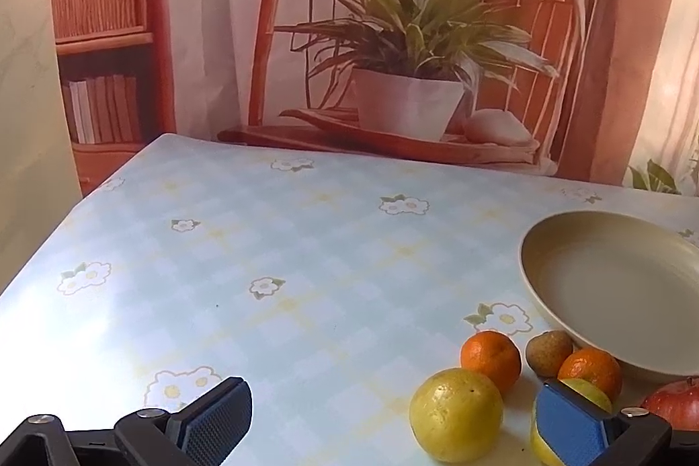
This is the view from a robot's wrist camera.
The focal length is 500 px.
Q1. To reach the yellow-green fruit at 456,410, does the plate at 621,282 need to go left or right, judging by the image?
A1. Left.

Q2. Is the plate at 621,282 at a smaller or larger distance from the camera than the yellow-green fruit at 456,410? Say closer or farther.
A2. Farther.

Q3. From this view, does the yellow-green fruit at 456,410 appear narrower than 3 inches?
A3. Yep.

